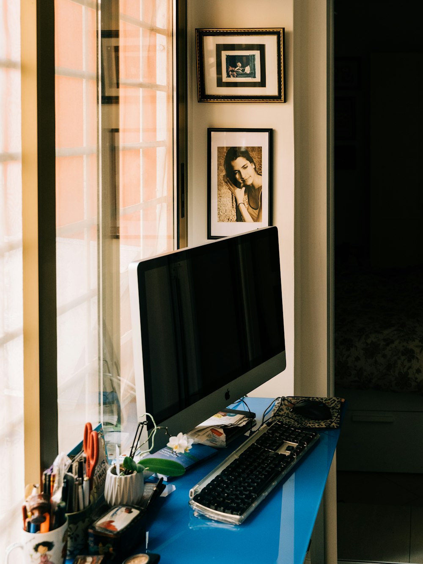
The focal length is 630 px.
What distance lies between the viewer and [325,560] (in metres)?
2.36

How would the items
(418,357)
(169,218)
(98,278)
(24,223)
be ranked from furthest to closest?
1. (418,357)
2. (169,218)
3. (98,278)
4. (24,223)

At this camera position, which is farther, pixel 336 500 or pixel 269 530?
pixel 336 500

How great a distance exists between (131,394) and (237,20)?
1317 millimetres

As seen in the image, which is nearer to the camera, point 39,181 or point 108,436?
point 39,181

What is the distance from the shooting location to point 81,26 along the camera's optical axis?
4.71 feet

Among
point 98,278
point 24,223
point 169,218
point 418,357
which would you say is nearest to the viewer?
point 24,223

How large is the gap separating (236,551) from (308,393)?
124cm

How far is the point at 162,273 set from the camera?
1372mm

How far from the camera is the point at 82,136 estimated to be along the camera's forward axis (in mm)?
1457

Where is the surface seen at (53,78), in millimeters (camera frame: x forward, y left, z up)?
(1254, 314, 403)

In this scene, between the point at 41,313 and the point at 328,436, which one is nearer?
the point at 41,313

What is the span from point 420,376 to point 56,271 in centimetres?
211

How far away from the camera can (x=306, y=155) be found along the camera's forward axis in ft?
7.45

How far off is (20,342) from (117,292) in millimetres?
452

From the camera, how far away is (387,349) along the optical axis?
119 inches

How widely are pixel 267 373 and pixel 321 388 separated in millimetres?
600

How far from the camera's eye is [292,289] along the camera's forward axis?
2.25 metres

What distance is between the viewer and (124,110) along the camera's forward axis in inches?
66.8

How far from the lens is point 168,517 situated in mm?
1298

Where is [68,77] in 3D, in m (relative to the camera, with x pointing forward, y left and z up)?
(1.39, 0.31, 0.45)

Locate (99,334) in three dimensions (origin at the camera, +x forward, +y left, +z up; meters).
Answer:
(1.56, 0.28, -0.13)

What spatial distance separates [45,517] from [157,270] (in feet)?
1.77
